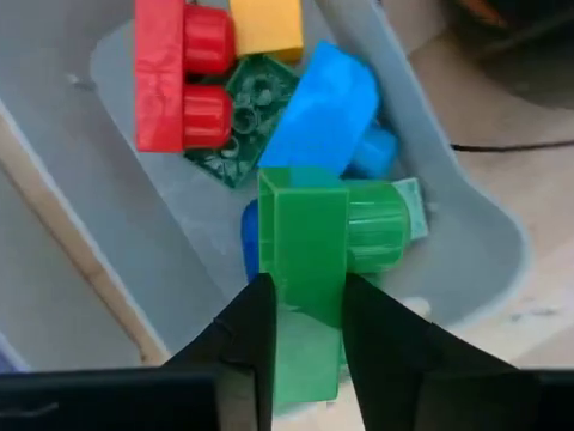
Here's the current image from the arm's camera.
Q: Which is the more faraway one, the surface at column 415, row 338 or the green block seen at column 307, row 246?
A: The green block seen at column 307, row 246
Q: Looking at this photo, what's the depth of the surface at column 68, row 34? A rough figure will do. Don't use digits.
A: Eighteen centimetres
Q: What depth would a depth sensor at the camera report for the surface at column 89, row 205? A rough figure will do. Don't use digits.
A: Fourteen centimetres
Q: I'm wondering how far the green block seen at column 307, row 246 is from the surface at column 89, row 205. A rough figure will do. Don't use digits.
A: Nine centimetres
